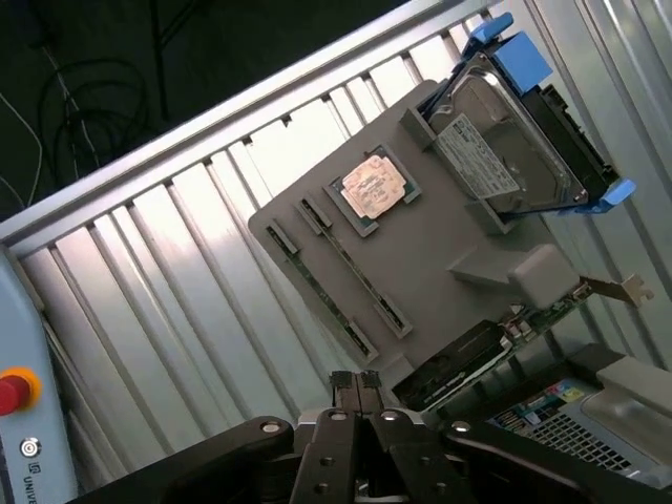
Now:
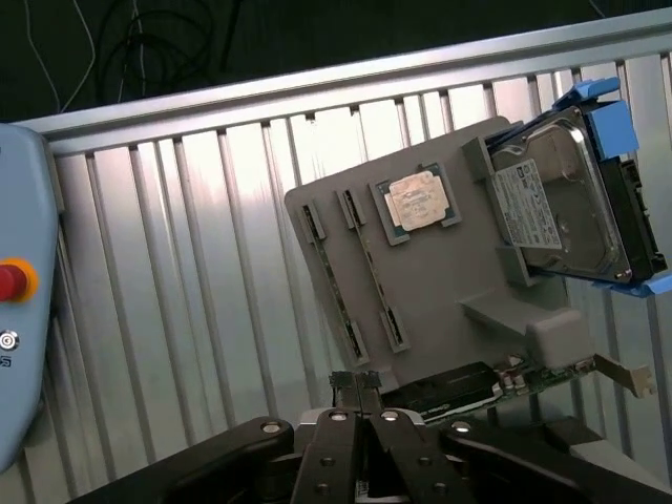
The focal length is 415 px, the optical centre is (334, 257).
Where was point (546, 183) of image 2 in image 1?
[484, 131]
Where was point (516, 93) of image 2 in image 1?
[435, 54]
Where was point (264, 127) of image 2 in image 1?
[207, 165]
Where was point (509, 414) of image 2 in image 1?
[530, 359]
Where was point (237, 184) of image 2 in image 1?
[199, 227]
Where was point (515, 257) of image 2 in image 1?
[483, 210]
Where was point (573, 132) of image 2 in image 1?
[487, 77]
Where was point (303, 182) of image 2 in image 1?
[261, 204]
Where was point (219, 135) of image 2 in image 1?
[168, 187]
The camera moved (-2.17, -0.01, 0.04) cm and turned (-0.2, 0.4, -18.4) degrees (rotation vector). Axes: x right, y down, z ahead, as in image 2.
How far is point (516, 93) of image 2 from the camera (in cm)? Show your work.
In image 1: (435, 54)
Lens distortion: small
Without the rotation = (435, 54) rotated by (0.2, -0.4, 18.4) degrees = (491, 94)
Disparity in x = 491 - 516 = -25 px
Pixels from centre = 491 - 334 = 157 px
Depth = (focal length * move right - pixels from centre * move ahead) / disparity = (415 * (-2.17) - 157 * 0.04) / (-25) = (-900.55 - 6.28) / (-25) = -906.83 / (-25) = 36.3 cm
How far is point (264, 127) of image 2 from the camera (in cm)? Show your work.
In image 1: (207, 165)
Lens distortion: small
Without the rotation = (207, 165) rotated by (0.2, -0.4, 18.4) degrees = (240, 127)
Disparity in x = 240 - 264 = -24 px
Pixels from centre = 240 - 334 = -94 px
Depth = (focal length * move right - pixels from centre * move ahead) / disparity = (415 * (-2.17) - (-94) * 0.04) / (-24) = (-900.55 - (-3.76)) / (-24) = -896.79 / (-24) = 37.4 cm
